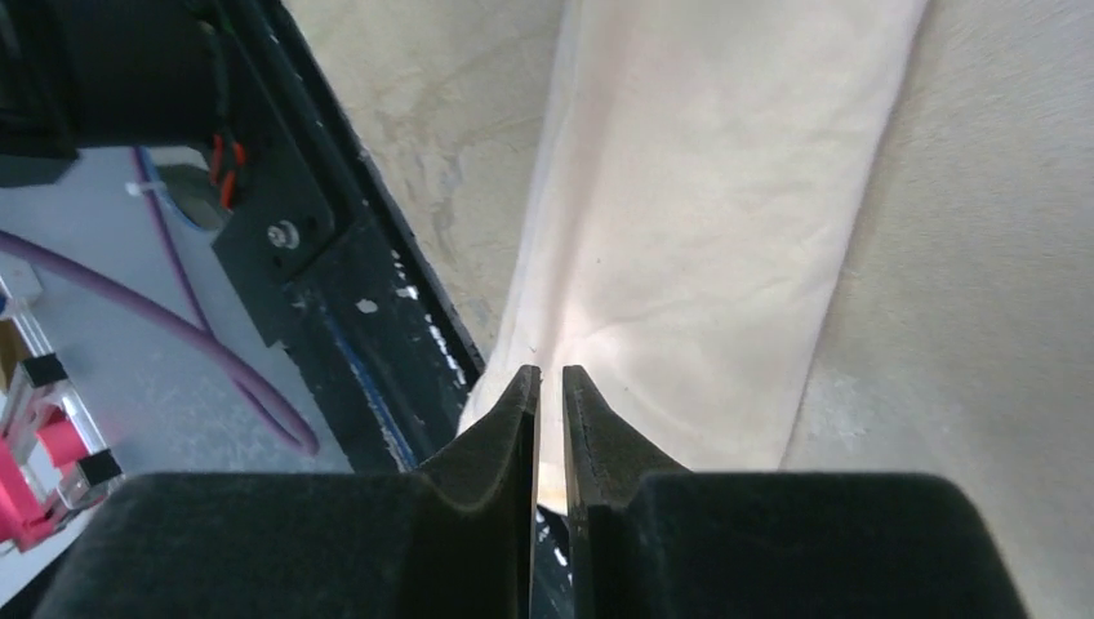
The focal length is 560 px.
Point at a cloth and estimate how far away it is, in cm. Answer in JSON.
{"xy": [719, 106], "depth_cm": 15.0}
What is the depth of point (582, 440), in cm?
9.3
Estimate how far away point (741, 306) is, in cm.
16.3
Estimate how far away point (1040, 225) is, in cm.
12.2
